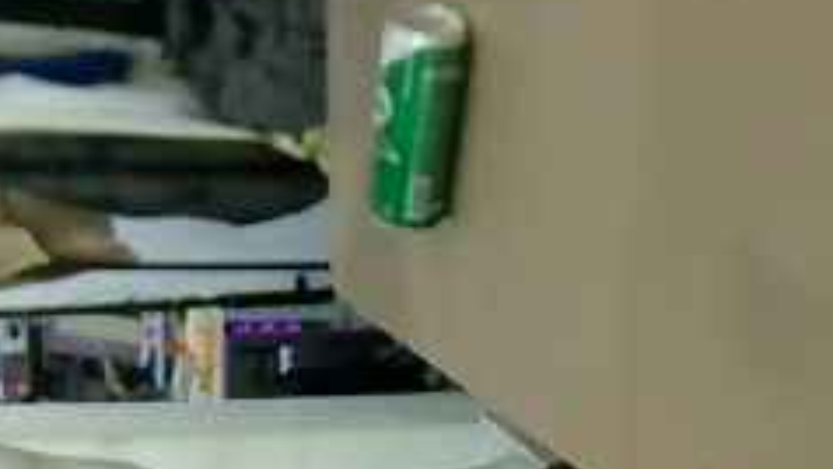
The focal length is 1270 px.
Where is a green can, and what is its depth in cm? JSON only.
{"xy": [428, 43], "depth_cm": 75.8}
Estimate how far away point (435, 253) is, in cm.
85.6
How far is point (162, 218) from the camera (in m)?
2.119
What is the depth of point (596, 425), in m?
0.587
